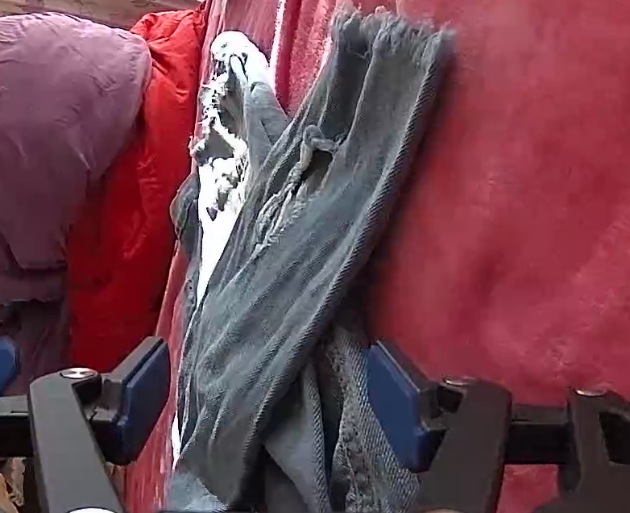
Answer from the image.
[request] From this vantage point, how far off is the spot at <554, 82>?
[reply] 139 millimeters.
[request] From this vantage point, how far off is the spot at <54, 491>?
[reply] 63 millimeters.
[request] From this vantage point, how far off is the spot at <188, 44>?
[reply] 942 millimeters.
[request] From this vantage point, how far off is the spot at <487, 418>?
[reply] 87 millimeters.
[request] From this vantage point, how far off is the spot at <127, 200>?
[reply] 788 millimeters.
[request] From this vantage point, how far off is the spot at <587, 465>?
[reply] 67 millimeters.
